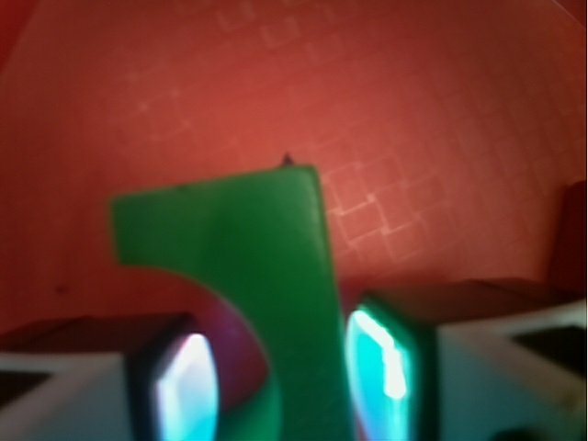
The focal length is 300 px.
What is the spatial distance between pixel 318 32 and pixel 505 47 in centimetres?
4.9

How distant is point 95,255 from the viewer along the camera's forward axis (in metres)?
0.070

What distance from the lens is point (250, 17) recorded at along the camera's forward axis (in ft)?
0.233

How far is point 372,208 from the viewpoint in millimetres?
72

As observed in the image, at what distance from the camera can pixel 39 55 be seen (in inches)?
2.75

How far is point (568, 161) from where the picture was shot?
7.2 centimetres

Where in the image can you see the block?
(277, 240)

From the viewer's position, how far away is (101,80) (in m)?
0.070

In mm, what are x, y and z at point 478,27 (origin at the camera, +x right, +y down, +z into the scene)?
(51, -51, 72)

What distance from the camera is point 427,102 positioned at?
72 millimetres

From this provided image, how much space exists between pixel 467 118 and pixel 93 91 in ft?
0.300

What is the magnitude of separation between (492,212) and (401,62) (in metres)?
0.043

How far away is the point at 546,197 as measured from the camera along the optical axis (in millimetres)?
72

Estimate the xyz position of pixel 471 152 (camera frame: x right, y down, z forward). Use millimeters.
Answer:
(47, -18, 72)

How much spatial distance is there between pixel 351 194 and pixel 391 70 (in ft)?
0.105
